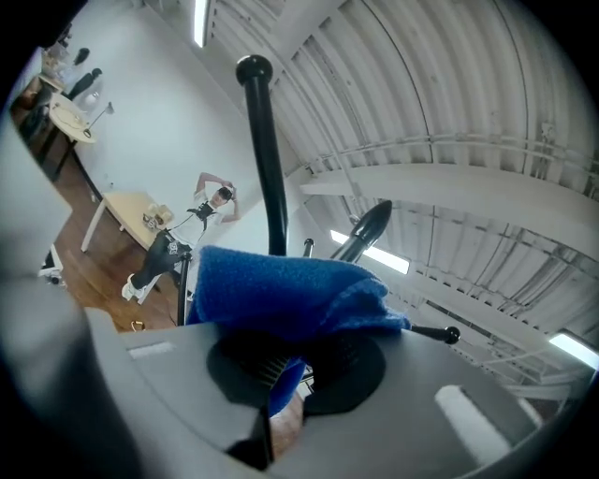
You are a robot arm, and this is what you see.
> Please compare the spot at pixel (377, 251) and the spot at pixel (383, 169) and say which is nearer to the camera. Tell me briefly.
That would be the spot at pixel (383, 169).
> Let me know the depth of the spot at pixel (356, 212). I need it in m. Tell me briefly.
Around 2.31 m.
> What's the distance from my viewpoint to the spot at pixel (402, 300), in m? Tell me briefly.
3.18 m.
